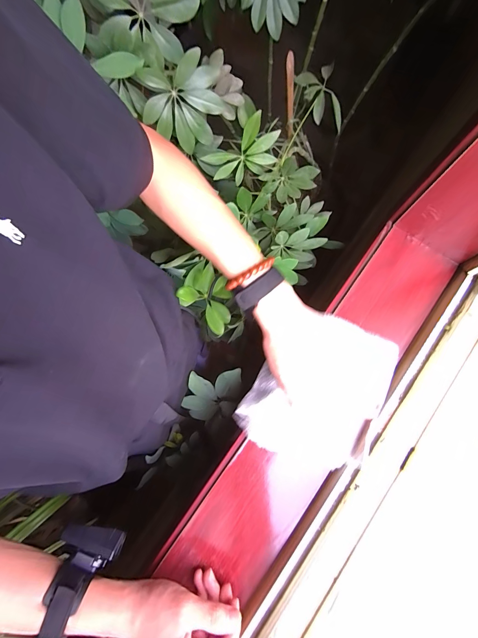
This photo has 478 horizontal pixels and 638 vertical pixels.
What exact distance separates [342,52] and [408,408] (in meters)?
1.878

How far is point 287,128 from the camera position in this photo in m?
0.673

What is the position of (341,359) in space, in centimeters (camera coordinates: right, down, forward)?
(14.2, 5.6, 39.5)

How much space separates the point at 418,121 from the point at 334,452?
68.79 inches

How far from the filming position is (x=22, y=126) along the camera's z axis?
0.582 ft

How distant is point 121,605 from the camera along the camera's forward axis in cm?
29.6

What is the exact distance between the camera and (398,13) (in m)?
1.196

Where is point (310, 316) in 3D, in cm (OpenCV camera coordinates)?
(9.7, -0.3, 38.7)

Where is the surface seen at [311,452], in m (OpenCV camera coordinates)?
(0.094, 0.171, 0.368)

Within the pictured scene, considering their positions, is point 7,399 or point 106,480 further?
point 106,480

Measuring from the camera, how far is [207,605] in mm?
300

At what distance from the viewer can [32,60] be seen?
0.178m

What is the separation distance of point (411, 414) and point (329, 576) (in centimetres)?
22.6

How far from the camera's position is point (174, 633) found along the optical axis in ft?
0.942

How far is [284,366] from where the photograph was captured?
38.0 centimetres

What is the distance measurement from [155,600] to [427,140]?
6.469 ft

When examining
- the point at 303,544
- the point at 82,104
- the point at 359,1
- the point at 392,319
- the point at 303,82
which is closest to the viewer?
the point at 82,104

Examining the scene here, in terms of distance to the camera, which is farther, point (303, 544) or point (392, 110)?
point (392, 110)

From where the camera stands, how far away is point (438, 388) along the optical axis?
40.2cm

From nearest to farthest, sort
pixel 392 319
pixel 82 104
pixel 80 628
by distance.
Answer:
pixel 82 104, pixel 80 628, pixel 392 319

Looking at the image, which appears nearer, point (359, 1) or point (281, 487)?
point (281, 487)

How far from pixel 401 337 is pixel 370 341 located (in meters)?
0.047

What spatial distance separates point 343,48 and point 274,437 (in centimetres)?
194.7
